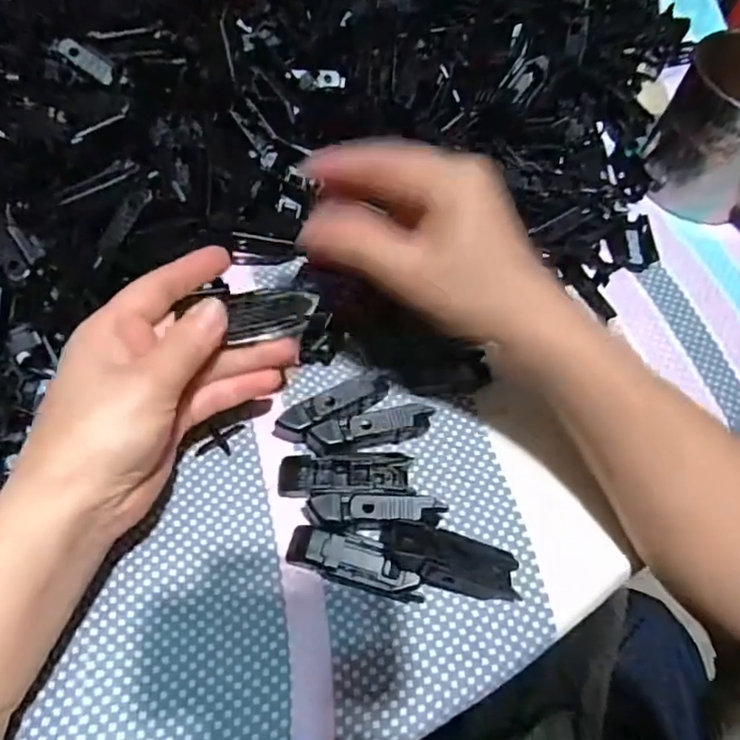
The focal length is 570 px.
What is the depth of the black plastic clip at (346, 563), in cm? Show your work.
Edge pixels: (289, 543), (421, 581)
Real size ≈ 6.5 cm
Size in pixels = sqrt((421 - 289)^2 + (581 - 543)^2) = 137 px
Depth = focal length * real size / size in pixels = 570 * 6.5 / 137 = 27.0 cm
